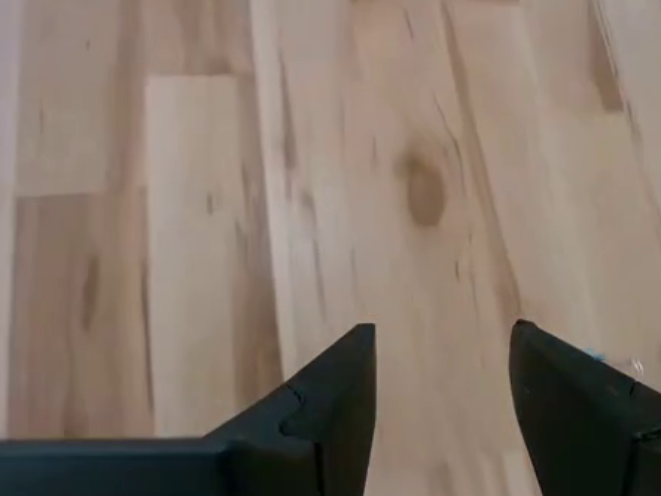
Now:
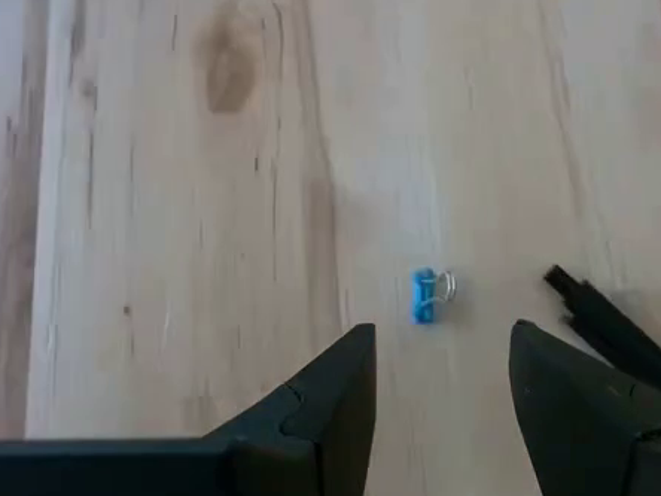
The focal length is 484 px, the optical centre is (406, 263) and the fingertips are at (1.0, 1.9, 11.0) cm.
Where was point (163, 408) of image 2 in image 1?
[410, 478]
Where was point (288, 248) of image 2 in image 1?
[490, 342]
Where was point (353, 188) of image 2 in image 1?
[532, 294]
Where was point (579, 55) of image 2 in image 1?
out of view
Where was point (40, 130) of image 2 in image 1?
[268, 234]
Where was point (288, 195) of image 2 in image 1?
[485, 299]
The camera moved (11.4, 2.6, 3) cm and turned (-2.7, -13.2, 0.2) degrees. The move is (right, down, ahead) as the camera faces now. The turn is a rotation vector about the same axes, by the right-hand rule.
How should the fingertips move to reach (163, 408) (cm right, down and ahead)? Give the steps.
In image 1: (410, 478)
Lens distortion: small
Without the rotation = (410, 478) rotated by (2.7, 13.2, -0.2) degrees = (523, 457)
Parallax in x = 523 - 163 = 360 px
Pixels from centre = 523 - 406 = 117 px
Depth = (focal length * move right - pixels from centre * move ahead) / parallax = (484 * 11.4 - 117 * 3) / 360 = (5517.6 - 351) / 360 = 5166.6 / 360 = 14.4 cm
Right of the camera = (x - centre x) * depth / focal length = (163 - 406) * 14.4 / 484 = -7.2 cm
Down from the camera = (y - centre y) * depth / focal length = (408 - 263) * 14.4 / 484 = 4.3 cm
Offset = (right, down, depth) - fingertips = (-7.2, 4.3, 14.4) - (1.0, 1.9, 11.0) = (-8.2, 2.4, 3.4) cm
If I closed now, would that point be between the fingertips? no
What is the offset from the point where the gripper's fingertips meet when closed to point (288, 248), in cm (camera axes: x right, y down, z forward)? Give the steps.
In image 1: (490, 342)
Lens distortion: small
Without the rotation = (490, 342) rotated by (2.7, 13.2, -0.2) degrees = (611, 323)
Parallax in x = 611 - 288 = 323 px
Pixels from centre = 611 - 406 = 205 px
Depth = (focal length * move right - pixels from centre * move ahead) / parallax = (484 * 11.4 - 205 * 3) / 323 = (5517.6 - 615) / 323 = 4902.6 / 323 = 15.2 cm
Right of the camera = (x - centre x) * depth / focal length = (288 - 406) * 15.2 / 484 = -3.7 cm
Down from the camera = (y - centre y) * depth / focal length = (248 - 263) * 15.2 / 484 = -0.5 cm
Offset = (right, down, depth) - fingertips = (-3.7, -0.5, 15.2) - (1.0, 1.9, 11.0) = (-4.7, -2.4, 4.2) cm
If I closed now, would that point be between the fingertips? no
